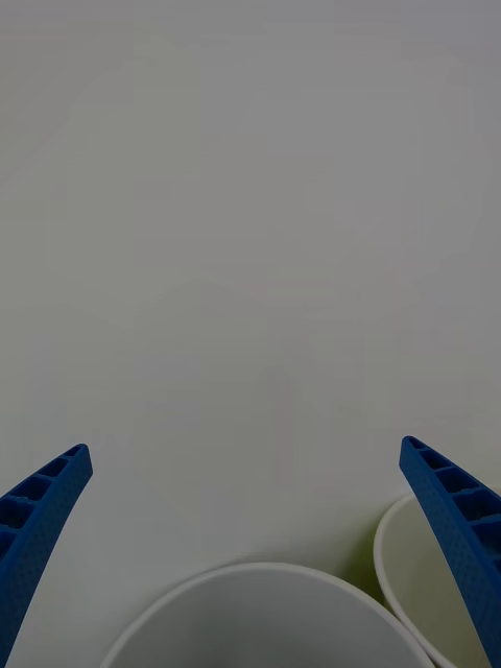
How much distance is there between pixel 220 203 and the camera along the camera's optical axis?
0.256 meters

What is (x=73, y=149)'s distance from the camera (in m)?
0.222

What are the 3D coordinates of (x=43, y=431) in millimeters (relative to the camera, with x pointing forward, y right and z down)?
(236, -119, 55)

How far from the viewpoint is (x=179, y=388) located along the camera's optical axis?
26.3cm

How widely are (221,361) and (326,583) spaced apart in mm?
179

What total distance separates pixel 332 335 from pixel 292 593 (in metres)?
0.192

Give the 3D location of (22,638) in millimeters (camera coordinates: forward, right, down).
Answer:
(261, -146, 194)

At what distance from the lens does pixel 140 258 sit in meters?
0.241

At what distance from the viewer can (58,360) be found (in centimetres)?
23.2

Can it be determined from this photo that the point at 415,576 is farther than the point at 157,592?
Yes

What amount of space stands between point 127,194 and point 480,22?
1.053 feet

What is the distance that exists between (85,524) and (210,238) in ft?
0.649

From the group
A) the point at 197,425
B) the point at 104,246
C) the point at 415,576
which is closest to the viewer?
the point at 104,246

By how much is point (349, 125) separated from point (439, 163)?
8.9cm

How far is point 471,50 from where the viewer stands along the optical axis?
1.069ft

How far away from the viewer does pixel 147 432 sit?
26.1cm

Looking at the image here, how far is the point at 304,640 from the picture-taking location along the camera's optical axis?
11.87 inches

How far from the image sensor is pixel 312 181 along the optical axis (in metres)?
0.282

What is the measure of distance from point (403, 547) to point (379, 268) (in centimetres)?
24.3

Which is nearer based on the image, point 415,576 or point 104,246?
point 104,246

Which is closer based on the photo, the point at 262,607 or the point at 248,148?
the point at 248,148

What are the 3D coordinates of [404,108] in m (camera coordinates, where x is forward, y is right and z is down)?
(0.310, 0.119, -0.174)

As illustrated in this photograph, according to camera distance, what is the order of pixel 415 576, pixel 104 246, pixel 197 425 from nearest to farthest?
pixel 104 246 → pixel 197 425 → pixel 415 576
